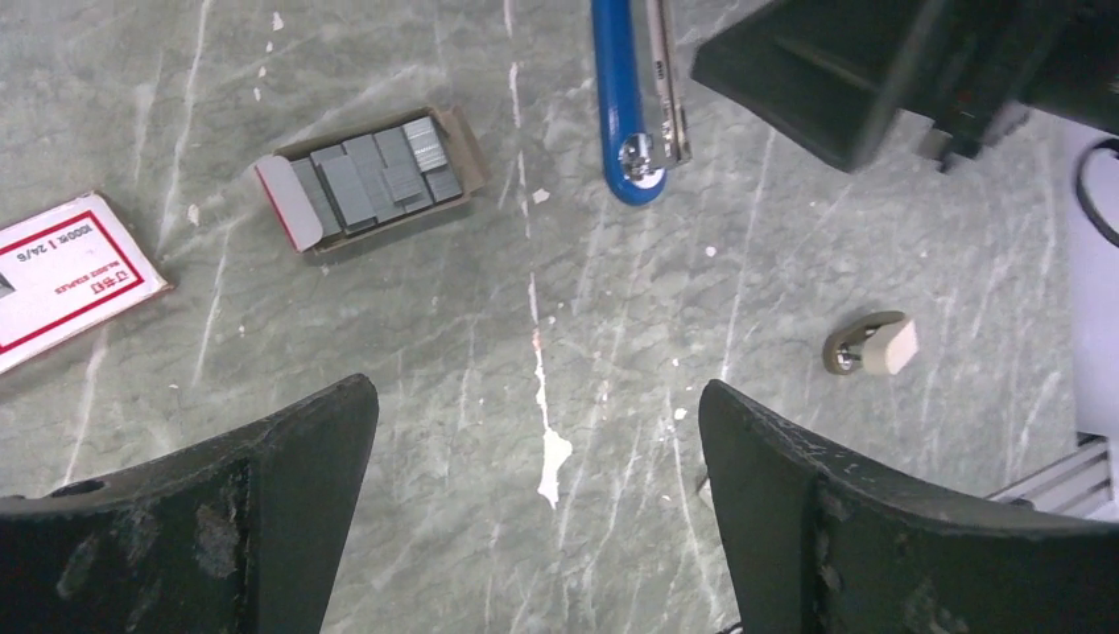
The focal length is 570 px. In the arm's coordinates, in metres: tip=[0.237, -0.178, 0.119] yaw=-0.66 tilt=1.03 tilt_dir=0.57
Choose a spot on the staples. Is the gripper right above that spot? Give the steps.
Staples: at (376, 172)
Going straight down, the gripper lands at: (414, 371)
Error right in the image ≈ -0.022 m
Error up in the image ≈ 0.082 m
Image right, in the arm's axes = (cos(yaw), sin(yaw)) = (cos(-0.66), sin(-0.66)) = (0.790, -0.613)
Image up, in the arm's axes = (-sin(yaw), cos(yaw)) = (0.613, 0.790)
Move = error right × image right + error up × image up = -0.022 × (0.790, -0.613) + 0.082 × (0.613, 0.790) = (0.033, 0.078) m
Target = tip + move = (0.237, -0.178) + (0.033, 0.078) = (0.270, -0.100) m
Distance to move = √(0.033² + 0.078²) = 0.085 m
Lined up (within 0.02 m)? 0.085 ≥ 0.02, so no
